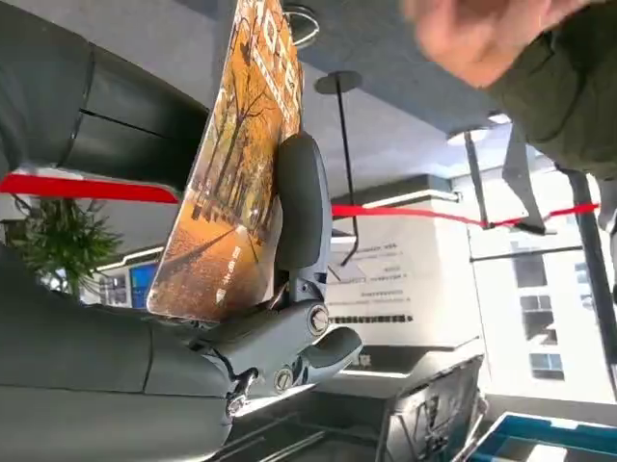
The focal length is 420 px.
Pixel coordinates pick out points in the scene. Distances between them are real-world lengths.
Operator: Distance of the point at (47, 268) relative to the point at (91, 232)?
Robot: 394 millimeters
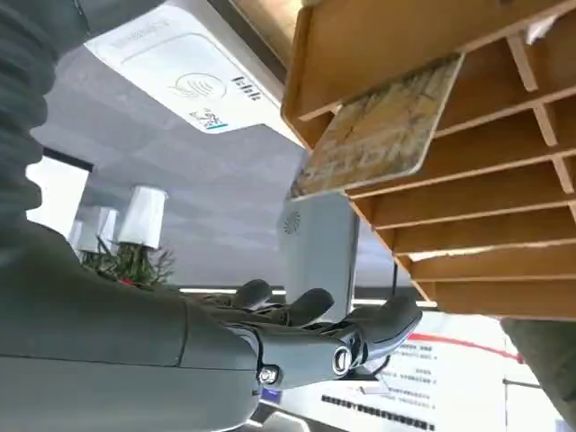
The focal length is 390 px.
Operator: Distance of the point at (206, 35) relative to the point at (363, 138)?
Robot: 115 millimeters
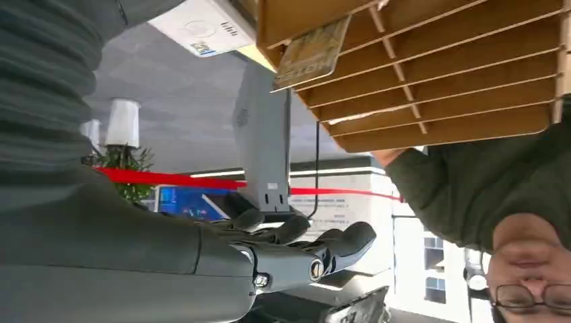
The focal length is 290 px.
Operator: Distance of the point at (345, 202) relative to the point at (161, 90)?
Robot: 3814 millimeters
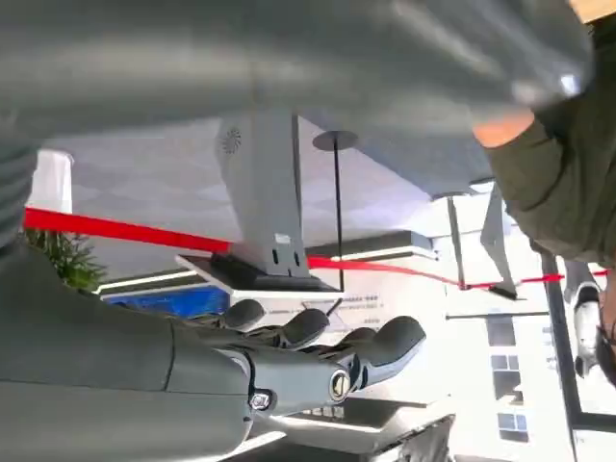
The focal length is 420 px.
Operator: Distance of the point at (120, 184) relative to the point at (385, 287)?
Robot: 3344 millimeters
